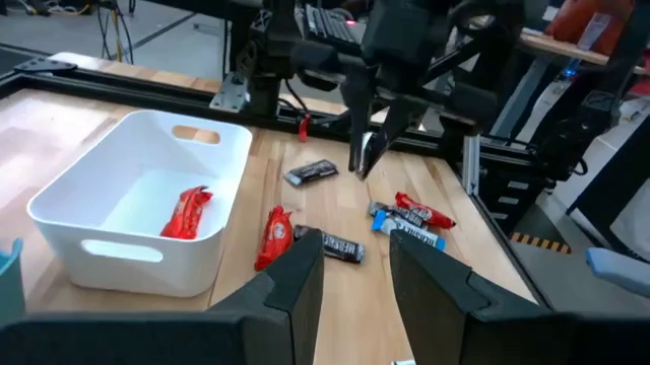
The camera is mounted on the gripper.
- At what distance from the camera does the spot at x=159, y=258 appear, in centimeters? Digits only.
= 25.0
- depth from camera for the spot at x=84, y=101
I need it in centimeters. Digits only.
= 51.2
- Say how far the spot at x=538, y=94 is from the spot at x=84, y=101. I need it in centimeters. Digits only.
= 238.6
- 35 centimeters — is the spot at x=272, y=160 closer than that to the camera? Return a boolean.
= false
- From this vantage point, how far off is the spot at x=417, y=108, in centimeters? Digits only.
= 27.8
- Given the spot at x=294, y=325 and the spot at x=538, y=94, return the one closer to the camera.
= spot at x=294, y=325
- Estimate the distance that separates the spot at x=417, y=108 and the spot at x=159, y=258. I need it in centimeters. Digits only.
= 23.9
